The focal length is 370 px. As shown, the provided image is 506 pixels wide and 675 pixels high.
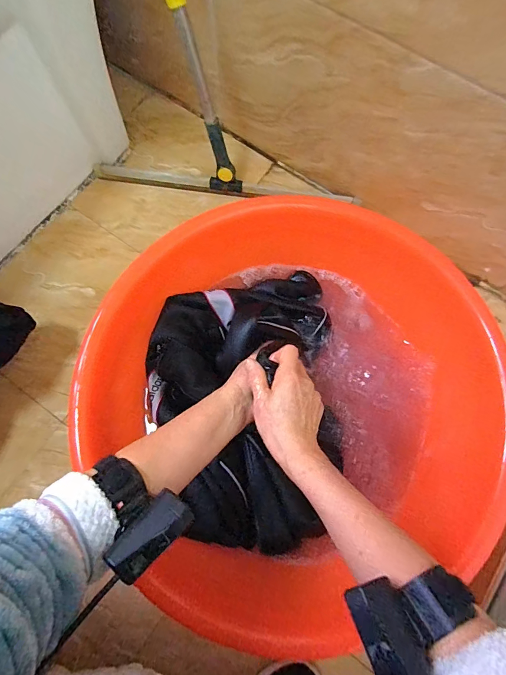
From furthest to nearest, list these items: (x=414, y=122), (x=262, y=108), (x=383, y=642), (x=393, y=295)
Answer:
(x=262, y=108)
(x=393, y=295)
(x=414, y=122)
(x=383, y=642)

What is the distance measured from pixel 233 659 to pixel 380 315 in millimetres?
543

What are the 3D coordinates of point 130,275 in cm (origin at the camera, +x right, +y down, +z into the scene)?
(-15.9, -8.1, 47.7)

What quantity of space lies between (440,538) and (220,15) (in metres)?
0.769

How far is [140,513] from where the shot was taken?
314mm

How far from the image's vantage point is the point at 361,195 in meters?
0.663

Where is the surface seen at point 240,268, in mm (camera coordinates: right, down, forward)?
(-19, -110, 583)

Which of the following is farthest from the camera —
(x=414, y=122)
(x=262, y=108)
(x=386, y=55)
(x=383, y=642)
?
(x=262, y=108)

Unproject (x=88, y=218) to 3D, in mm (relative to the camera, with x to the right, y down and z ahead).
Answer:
(-311, -226, 696)

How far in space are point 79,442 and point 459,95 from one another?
1.971 feet

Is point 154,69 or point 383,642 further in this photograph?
point 154,69

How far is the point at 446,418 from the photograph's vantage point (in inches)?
20.26

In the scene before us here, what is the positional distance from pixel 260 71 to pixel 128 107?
313 millimetres

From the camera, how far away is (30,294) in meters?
0.645

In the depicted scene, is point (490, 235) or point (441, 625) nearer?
point (441, 625)

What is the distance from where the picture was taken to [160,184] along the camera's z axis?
2.367 feet

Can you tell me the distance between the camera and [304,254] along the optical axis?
1.933ft

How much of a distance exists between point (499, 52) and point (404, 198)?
242 millimetres

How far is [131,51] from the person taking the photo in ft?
2.222

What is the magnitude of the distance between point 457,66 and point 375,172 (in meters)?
0.202

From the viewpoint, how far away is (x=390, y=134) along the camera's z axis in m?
0.530

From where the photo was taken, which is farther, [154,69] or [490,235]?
[154,69]

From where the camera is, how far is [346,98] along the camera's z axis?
1.715ft
